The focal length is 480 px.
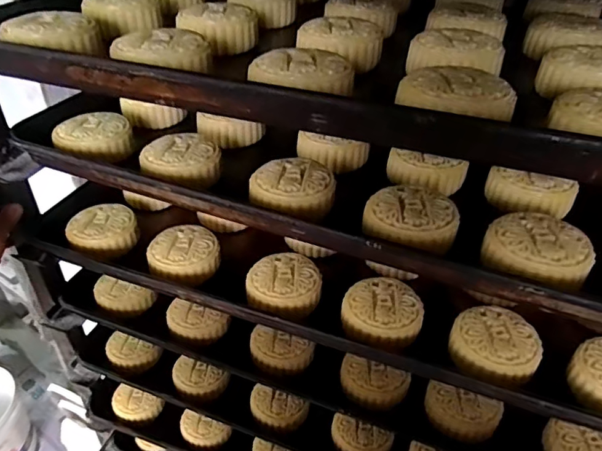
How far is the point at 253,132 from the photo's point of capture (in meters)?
0.467

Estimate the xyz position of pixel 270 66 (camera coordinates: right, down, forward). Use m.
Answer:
(-0.019, -0.096, 0.292)

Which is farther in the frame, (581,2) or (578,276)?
(581,2)

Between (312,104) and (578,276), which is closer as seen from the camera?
(312,104)

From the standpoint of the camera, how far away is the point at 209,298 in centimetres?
40.7

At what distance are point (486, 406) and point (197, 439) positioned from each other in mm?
359

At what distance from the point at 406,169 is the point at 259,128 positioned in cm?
15.3

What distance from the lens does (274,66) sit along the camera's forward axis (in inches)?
11.44

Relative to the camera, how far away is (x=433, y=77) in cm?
27.9

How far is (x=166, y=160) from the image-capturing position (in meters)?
0.389

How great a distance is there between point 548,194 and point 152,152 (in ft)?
1.036

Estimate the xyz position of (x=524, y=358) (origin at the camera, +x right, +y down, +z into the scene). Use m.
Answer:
(0.168, 0.100, 0.365)

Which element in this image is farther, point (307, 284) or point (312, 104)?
point (307, 284)

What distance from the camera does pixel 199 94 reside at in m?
0.285

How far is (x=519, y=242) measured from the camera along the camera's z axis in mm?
315

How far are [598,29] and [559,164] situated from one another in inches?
8.75

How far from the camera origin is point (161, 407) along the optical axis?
646 mm

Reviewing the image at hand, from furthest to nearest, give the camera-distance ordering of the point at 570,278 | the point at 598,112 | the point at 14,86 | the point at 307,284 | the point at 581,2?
the point at 14,86 → the point at 581,2 → the point at 307,284 → the point at 570,278 → the point at 598,112

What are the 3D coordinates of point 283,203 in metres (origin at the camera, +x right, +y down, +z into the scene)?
(-0.013, -0.017, 0.353)

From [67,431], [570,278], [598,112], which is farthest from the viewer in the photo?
[67,431]

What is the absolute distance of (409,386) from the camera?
17.98 inches

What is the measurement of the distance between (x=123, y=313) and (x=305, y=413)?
0.762ft

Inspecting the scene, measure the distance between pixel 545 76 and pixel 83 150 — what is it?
365mm
